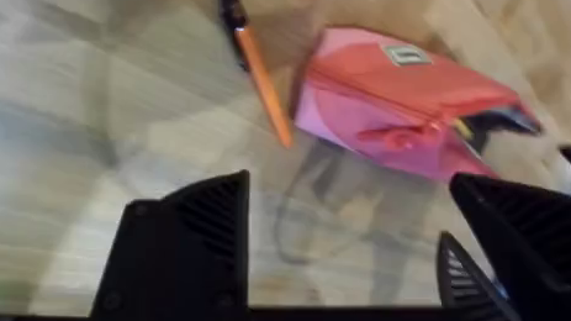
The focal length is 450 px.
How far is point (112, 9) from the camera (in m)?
0.236
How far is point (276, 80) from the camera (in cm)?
31.9
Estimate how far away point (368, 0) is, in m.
0.324
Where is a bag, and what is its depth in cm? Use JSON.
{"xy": [402, 100], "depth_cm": 27.4}
